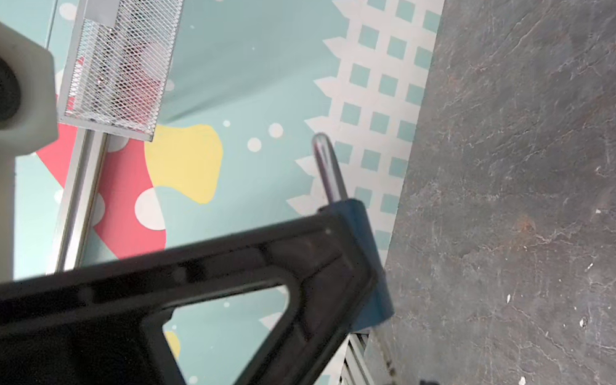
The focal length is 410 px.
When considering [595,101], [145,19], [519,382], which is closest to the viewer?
[595,101]

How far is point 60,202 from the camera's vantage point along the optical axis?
64.0 centimetres

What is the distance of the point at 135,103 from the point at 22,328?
0.454 meters

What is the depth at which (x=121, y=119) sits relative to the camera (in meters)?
0.505

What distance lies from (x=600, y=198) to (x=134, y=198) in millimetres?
593

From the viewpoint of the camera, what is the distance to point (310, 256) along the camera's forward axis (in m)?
0.081

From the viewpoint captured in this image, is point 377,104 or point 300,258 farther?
point 377,104

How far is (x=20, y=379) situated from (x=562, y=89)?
1.118 ft

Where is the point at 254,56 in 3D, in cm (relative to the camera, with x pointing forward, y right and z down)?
(64.8, -7.2, -19.0)

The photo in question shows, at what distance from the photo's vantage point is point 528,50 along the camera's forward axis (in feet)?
1.131

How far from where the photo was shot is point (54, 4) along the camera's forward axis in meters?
0.607

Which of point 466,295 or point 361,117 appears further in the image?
point 361,117

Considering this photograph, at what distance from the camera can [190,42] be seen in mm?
638

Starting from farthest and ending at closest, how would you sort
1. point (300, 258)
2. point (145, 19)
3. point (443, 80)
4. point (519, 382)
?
point (443, 80), point (145, 19), point (519, 382), point (300, 258)

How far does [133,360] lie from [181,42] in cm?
59.3

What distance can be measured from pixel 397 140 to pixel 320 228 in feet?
2.066

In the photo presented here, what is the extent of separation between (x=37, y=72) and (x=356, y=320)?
0.375ft

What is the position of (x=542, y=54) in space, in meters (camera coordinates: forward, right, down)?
(0.325, 0.205, -0.115)

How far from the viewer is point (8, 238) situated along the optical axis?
14.2cm

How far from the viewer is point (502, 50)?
0.392 meters

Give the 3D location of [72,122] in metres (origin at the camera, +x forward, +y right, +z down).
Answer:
(0.498, -0.232, -0.069)

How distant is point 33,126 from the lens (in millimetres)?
136

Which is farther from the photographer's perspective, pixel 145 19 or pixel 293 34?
pixel 293 34
